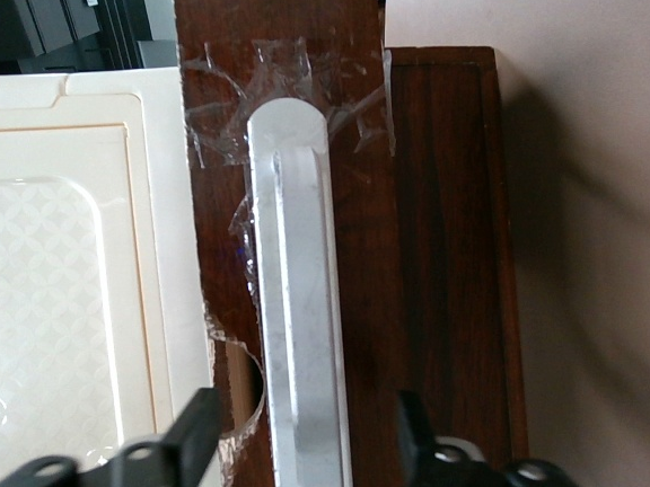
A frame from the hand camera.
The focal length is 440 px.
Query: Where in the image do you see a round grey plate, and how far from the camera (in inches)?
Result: can't see any round grey plate
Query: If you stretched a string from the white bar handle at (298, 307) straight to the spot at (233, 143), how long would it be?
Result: 2.8 inches
